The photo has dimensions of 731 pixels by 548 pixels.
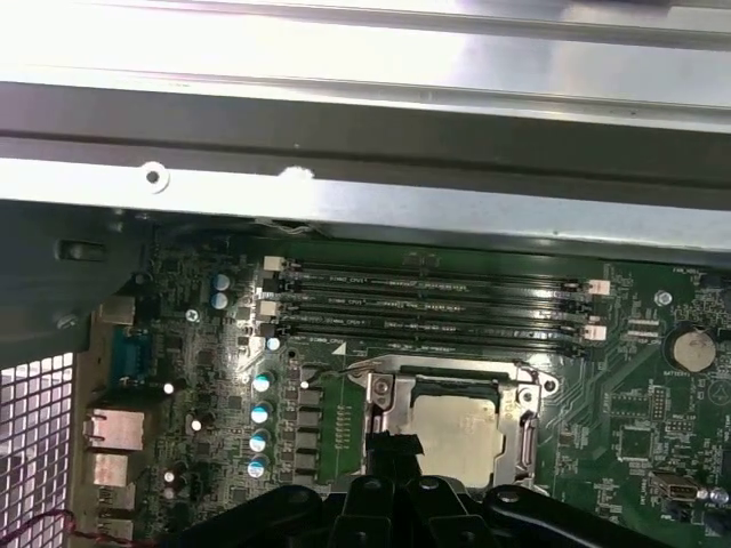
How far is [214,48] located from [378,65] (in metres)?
0.09

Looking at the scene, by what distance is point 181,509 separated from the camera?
221 millimetres

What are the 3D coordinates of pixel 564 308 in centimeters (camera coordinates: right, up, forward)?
(9.6, -1.4, 21.7)

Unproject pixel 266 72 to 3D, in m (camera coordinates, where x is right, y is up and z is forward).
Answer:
(-0.052, 0.110, 0.239)

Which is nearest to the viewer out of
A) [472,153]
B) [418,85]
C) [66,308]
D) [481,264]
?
[472,153]

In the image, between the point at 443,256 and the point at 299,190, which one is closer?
the point at 299,190

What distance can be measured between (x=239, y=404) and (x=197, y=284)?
0.06m

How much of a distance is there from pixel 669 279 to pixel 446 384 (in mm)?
122

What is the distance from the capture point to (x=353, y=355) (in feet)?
0.73

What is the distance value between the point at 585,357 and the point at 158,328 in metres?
0.21

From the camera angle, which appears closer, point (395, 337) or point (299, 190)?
point (299, 190)

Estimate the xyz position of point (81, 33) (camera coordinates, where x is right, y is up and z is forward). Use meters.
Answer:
(-0.150, 0.130, 0.236)

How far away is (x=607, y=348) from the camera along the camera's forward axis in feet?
0.73

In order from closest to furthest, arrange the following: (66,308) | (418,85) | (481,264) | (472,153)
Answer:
(472,153)
(66,308)
(481,264)
(418,85)

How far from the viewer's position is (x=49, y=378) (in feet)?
0.57

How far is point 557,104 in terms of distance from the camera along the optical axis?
0.799 ft

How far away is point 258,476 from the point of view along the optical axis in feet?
0.73

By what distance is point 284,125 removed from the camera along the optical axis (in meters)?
0.07

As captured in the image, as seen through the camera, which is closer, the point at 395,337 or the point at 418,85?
the point at 395,337

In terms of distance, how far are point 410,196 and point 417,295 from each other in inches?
5.94

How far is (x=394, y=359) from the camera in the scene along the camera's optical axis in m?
0.22

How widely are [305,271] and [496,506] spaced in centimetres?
14.0

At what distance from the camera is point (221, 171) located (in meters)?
0.07
